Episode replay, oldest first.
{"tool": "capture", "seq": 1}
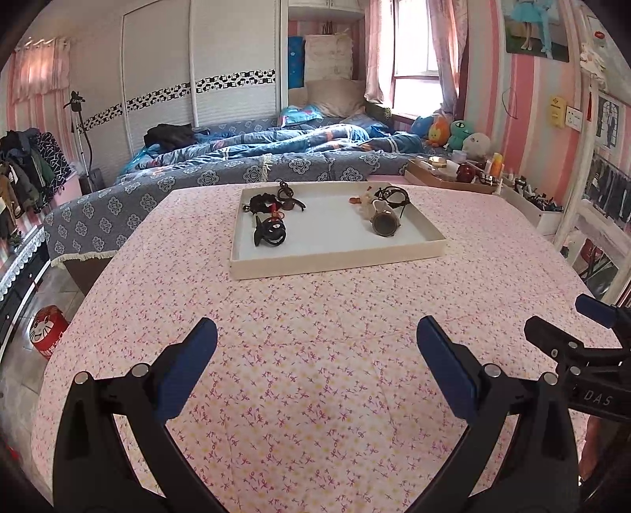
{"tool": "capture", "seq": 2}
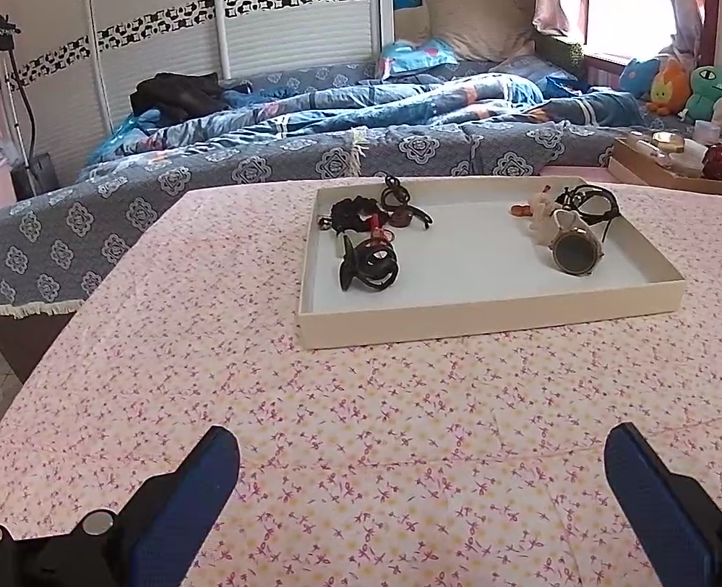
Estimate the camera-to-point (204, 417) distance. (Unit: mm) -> 297 mm.
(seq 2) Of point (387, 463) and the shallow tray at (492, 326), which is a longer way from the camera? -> The shallow tray at (492, 326).
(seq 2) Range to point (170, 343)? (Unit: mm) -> 363 mm.
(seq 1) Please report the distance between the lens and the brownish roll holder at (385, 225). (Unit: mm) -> 405 mm.
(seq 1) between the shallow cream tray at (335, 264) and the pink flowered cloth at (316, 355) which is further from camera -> The shallow cream tray.
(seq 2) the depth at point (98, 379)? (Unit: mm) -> 334 mm.
